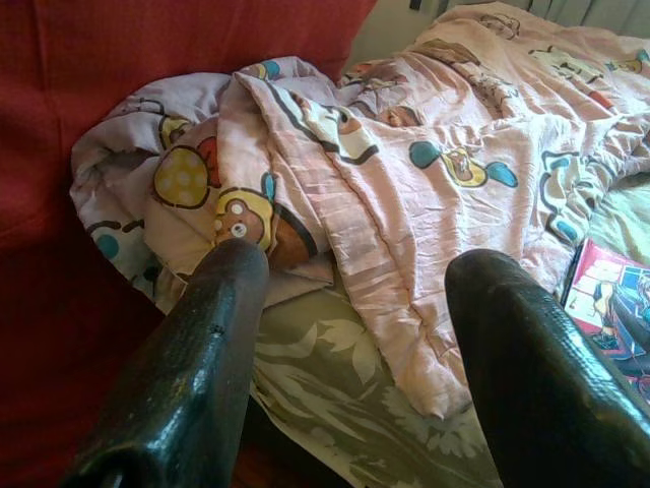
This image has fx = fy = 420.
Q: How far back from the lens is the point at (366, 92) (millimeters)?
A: 732 millimeters.
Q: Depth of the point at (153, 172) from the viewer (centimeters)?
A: 43.5 centimeters.
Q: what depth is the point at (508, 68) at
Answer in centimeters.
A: 90.7 centimeters.
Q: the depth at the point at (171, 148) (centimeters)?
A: 43.4 centimeters.
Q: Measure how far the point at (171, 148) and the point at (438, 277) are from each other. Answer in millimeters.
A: 309 millimeters.
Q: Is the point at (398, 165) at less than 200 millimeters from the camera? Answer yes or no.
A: No.
